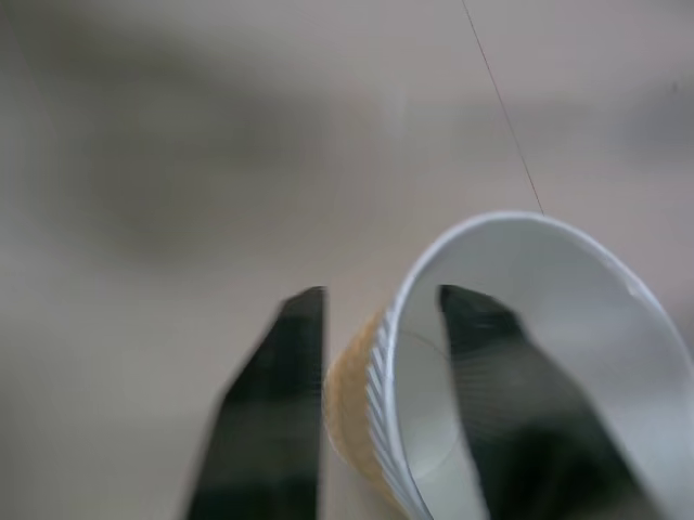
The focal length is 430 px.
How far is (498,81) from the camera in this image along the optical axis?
9.67 inches

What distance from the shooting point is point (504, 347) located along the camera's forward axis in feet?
0.229

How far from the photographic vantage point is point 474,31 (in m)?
0.254

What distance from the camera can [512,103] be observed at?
9.57 inches

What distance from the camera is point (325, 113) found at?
0.655 ft

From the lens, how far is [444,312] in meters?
0.084

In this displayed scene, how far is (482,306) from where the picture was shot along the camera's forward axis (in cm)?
7.9

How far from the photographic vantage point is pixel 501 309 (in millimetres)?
79
